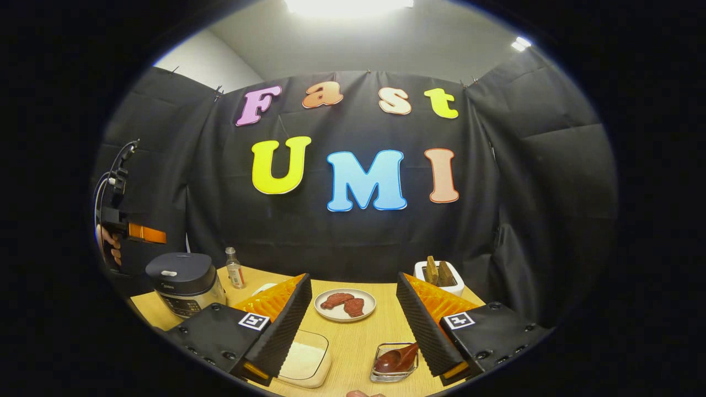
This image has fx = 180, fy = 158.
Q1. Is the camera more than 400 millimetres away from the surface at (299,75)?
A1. Yep

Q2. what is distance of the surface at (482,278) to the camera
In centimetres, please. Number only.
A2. 61.4

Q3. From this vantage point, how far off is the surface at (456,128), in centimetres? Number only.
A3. 78.3

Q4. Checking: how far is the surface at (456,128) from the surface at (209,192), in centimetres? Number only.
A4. 138.6

